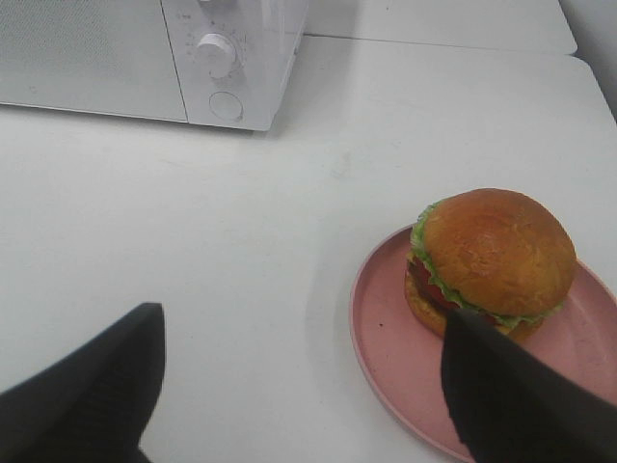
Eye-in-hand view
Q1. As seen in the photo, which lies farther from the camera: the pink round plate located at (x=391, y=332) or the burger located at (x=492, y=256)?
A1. pink round plate

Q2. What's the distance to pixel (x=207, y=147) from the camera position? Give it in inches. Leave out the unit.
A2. 20.9

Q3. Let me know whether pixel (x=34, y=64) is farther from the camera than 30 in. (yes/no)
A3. No

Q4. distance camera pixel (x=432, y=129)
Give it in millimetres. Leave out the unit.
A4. 549

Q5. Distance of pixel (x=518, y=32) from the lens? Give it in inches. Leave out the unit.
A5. 27.1

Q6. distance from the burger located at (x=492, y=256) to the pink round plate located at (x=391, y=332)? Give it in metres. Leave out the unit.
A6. 0.112

